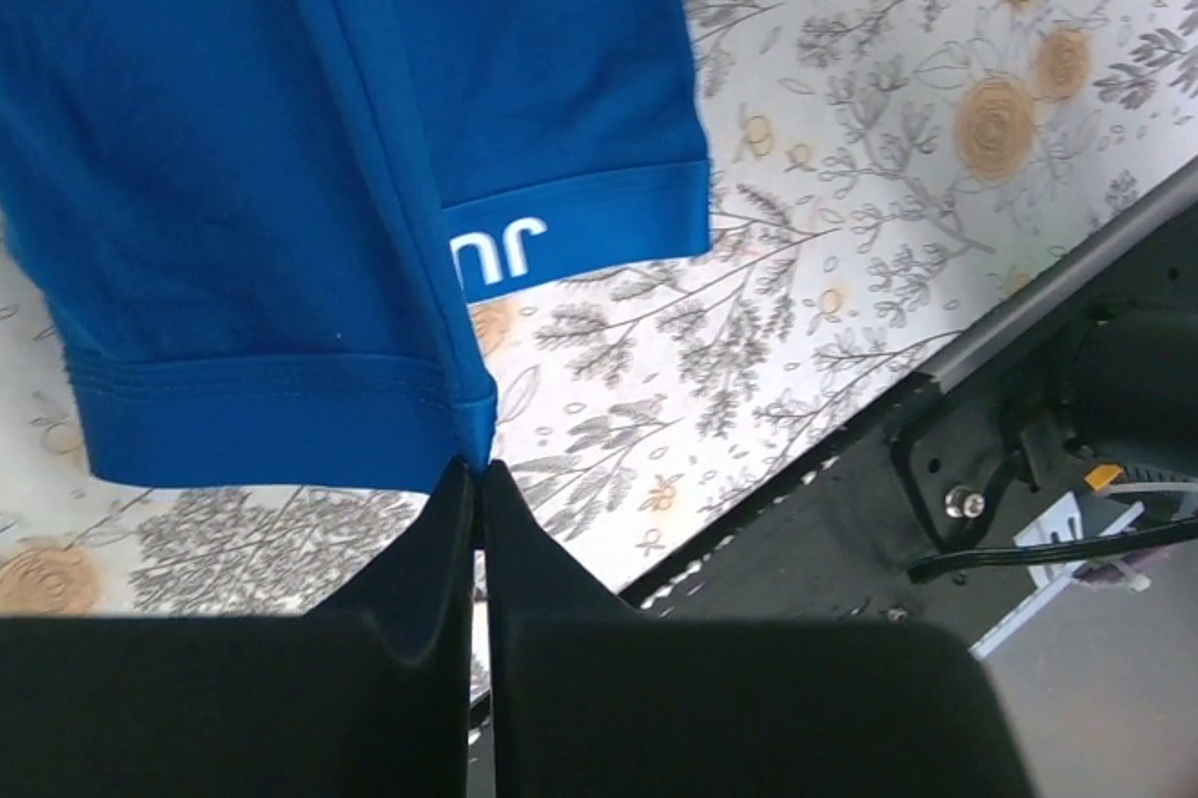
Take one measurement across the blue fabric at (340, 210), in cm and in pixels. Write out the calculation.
Actual span: about 20.2 cm
Edges: (4, 210), (705, 210)
Apparent span = 705 - 4 = 701 px
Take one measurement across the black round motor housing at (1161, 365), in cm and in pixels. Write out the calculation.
Actual span: about 5.9 cm
Edges: (1161, 311), (1161, 467)
Apparent span = 467 - 311 = 156 px
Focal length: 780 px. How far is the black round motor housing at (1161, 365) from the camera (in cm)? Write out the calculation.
Distance = focal length * actual span / apparent span = 780 * 5.9 / 156 = 29.5 cm
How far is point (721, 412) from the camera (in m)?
0.28
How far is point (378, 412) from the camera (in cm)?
18.6
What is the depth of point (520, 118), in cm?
23.6
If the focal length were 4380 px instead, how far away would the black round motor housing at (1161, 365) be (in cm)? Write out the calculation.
Distance = focal length * actual span / apparent span = 4380 * 5.9 / 156 = 165.7 cm
